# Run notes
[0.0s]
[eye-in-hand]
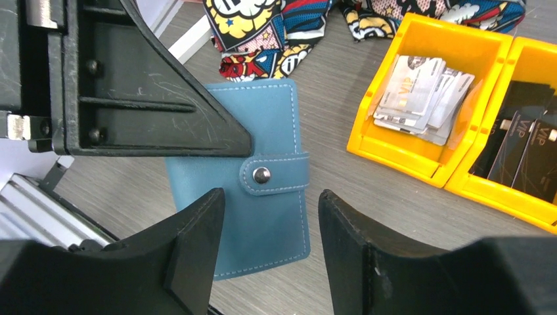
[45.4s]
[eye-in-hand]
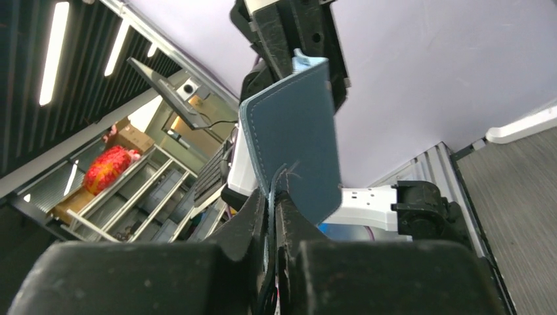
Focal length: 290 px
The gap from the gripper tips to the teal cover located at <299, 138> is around 34 mm.
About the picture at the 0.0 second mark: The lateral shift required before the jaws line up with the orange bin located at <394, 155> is 145 mm right.
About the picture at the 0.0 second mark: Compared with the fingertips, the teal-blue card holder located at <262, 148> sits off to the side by 4 mm left.
